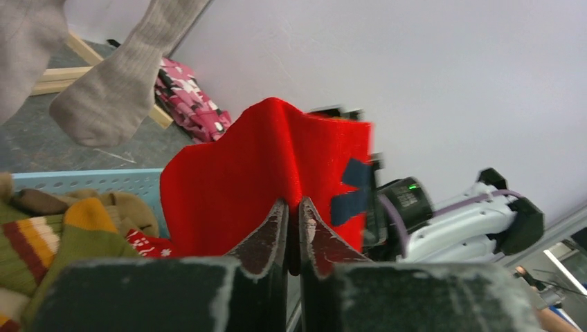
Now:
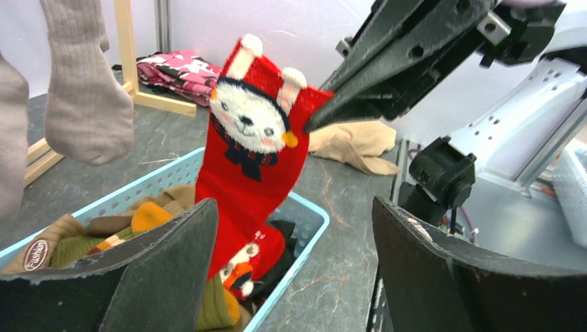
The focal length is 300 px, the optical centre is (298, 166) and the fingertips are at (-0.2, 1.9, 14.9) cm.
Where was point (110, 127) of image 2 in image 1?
[119, 118]
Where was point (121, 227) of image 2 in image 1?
[51, 211]
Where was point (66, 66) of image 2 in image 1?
[127, 56]
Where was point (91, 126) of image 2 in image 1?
[105, 110]
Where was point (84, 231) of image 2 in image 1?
[9, 197]
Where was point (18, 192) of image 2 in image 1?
out of view
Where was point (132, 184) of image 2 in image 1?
[87, 172]
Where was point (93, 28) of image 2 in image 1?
[170, 39]
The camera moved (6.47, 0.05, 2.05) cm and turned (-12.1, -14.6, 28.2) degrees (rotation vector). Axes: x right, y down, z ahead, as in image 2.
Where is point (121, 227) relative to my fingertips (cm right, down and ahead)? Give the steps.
In image 1: (51, 211)
Lens distortion: small
With the camera's turn undone = (51, 211) rotated by (12.1, 14.6, -28.2) degrees = (189, 223)
Disparity in x = 189 - 121 = 68 px
Pixels from centre = 189 - 298 = -109 px
Depth = (focal length * move right - pixels from centre * move ahead) / disparity = (300 * 6.47 - (-109) * 2.05) / 68 = (1941 - (-223.45)) / 68 = 2164.45 / 68 = 31.8 cm
Right of the camera = (x - centre x) * depth / focal length = (121 - 298) * 31.8 / 300 = -18.8 cm
Down from the camera = (y - centre y) * depth / focal length = (227 - 166) * 31.8 / 300 = 6.5 cm
Offset = (right, down, depth) - fingertips = (-18.8, 6.5, 31.8) - (-0.2, 1.9, 14.9) = (-18.6, 4.6, 16.9) cm
Between the fingers? no
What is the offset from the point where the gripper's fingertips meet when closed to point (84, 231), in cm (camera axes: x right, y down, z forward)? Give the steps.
In image 1: (9, 197)
Lens distortion: small
With the camera's turn undone = (9, 197) rotated by (12.1, 14.6, -28.2) degrees = (158, 227)
Disparity in x = 158 - 84 = 74 px
Pixels from centre = 158 - 298 = -140 px
Depth = (focal length * move right - pixels from centre * move ahead) / disparity = (300 * 6.47 - (-140) * 2.05) / 74 = (1941 - (-287)) / 74 = 2228 / 74 = 30.1 cm
Right of the camera ~ -21.8 cm
Down from the camera ~ 6.6 cm
Offset = (right, down, depth) - fingertips = (-21.8, 6.6, 30.1) - (-0.2, 1.9, 14.9) = (-21.6, 4.7, 15.2) cm
Between the fingers? no
